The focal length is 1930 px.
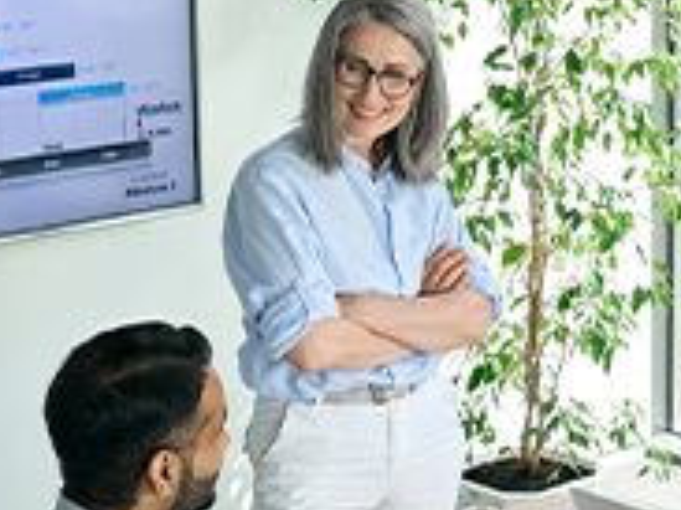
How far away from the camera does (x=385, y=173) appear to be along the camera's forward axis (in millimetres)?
3736

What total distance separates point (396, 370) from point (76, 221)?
1175 millimetres

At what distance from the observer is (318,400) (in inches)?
141

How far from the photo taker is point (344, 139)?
12.1 ft

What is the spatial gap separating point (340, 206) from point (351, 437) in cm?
44

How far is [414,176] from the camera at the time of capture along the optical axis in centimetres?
373

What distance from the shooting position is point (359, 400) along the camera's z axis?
3.62m

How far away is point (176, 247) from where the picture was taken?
4.78 meters

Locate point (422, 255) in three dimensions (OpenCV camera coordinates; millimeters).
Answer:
(160, 0, 3801)

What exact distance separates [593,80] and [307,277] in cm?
192

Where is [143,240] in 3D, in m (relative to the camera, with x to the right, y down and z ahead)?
(-0.46, -0.03, 4.70)

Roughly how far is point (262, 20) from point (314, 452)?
1.63 meters

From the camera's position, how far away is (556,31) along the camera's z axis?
208 inches

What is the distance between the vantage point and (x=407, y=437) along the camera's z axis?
11.9 feet

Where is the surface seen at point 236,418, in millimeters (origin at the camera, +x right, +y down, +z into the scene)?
(-262, 417, 4977)

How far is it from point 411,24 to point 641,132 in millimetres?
1590

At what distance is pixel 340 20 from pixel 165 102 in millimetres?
1184

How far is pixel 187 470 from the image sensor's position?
241 centimetres
